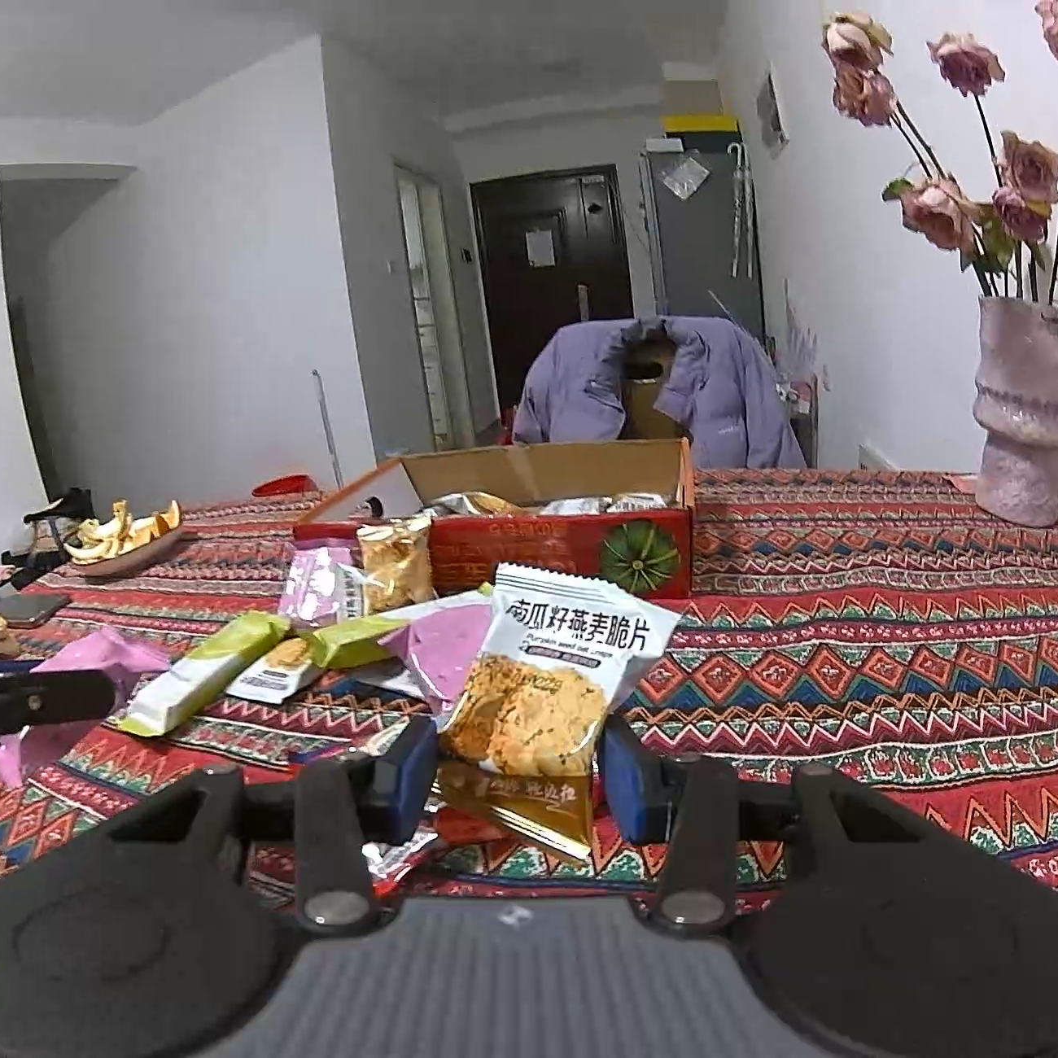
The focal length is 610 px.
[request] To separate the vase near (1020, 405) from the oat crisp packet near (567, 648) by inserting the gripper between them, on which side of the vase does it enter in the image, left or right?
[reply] left
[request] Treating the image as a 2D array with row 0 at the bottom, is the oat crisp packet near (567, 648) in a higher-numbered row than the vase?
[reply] no
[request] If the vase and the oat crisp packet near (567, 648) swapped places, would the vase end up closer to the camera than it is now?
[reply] yes
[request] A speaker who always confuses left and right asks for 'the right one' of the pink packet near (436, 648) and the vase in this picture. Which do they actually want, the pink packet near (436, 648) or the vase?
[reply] the pink packet
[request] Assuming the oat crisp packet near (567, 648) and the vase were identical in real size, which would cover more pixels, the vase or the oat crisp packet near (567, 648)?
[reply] the oat crisp packet
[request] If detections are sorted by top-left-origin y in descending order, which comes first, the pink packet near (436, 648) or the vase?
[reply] the pink packet
